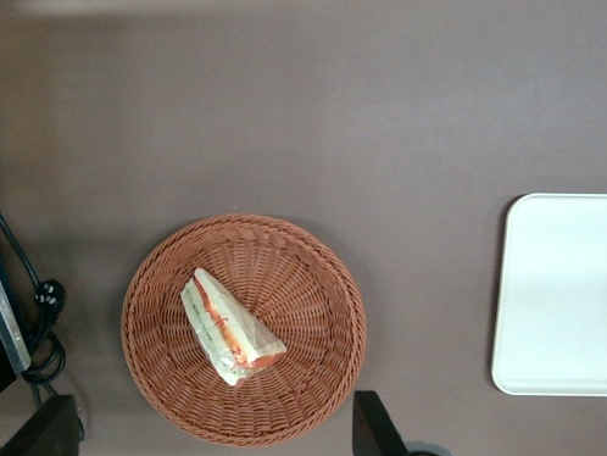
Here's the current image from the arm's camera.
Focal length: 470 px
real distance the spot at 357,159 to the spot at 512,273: 10 inches
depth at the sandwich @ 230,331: 20 inches
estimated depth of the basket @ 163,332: 23 inches
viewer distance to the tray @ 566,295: 24 inches
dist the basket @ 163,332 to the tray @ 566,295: 20 inches
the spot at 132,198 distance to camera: 23 inches
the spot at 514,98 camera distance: 23 inches
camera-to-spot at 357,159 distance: 23 inches
